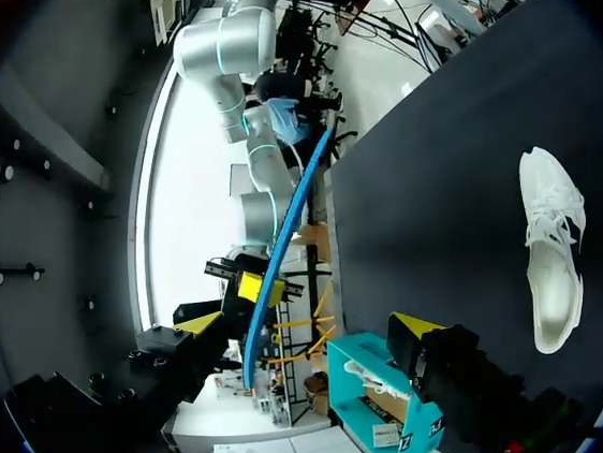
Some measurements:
Figure out the depth difference between the surface at column 134, row 165 and the closer surface at column 427, row 279
In metres, please. -> 1.98 metres
For the log: distance between the surface at column 407, row 149 and the surface at column 148, row 300 in metres? -> 3.45 metres
distance camera the surface at column 305, row 333
In metres, please. -> 3.23 metres
